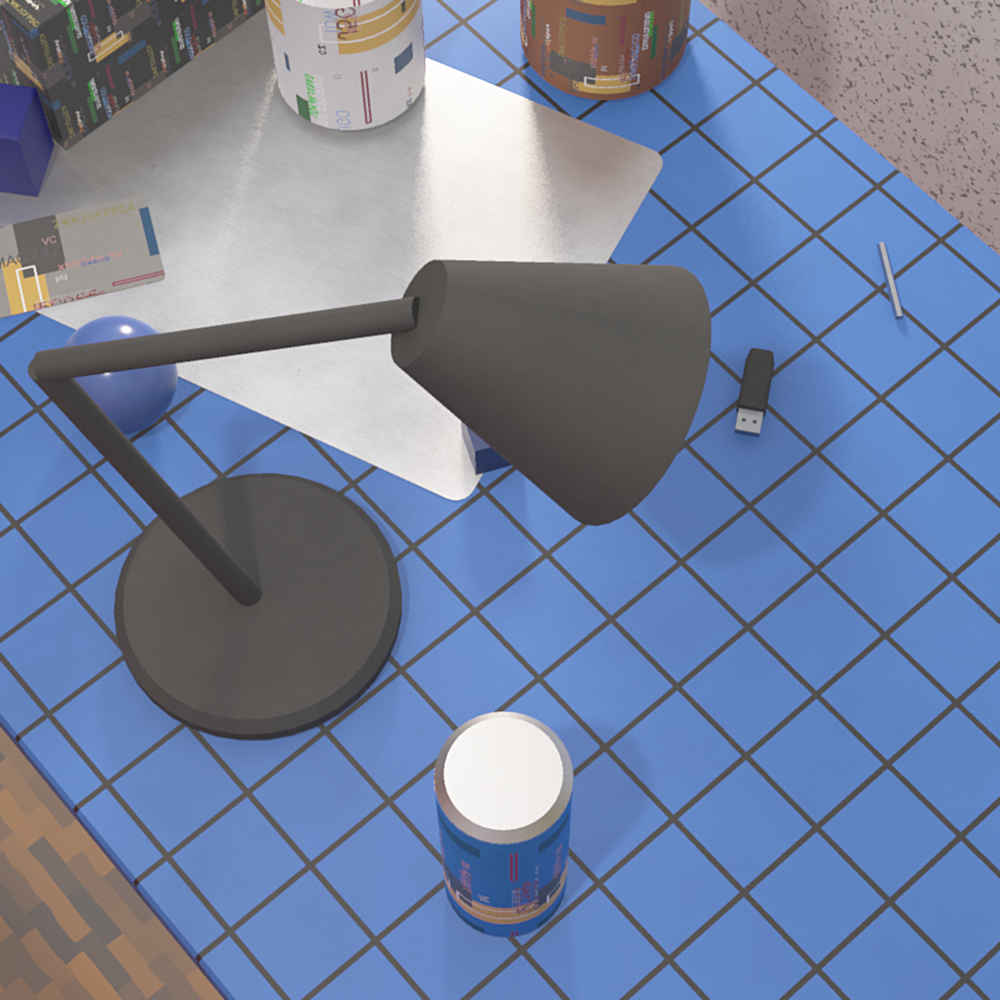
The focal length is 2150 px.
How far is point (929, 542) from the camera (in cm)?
100.5
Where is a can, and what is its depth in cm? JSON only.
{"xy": [504, 822], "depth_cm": 80.4}
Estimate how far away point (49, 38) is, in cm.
104.3
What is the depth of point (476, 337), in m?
0.737
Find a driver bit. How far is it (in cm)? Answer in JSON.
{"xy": [889, 280], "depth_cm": 106.8}
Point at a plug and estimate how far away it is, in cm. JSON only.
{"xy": [754, 391], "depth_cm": 103.2}
